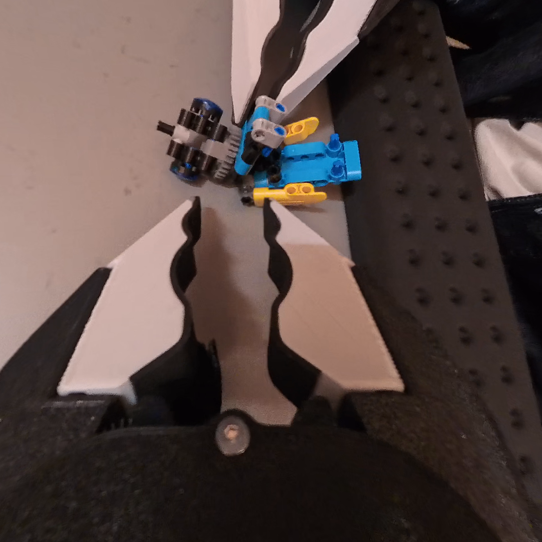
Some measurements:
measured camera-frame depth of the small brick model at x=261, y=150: 14.1 centimeters
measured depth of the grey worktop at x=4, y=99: 13.0 centimeters
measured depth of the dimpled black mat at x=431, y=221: 20.1 centimeters
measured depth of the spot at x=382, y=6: 13.6 centimeters
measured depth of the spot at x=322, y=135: 20.9 centimeters
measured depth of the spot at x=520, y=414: 19.9 centimeters
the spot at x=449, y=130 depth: 21.9 centimeters
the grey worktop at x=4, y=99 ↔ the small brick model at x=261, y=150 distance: 12.8 centimeters
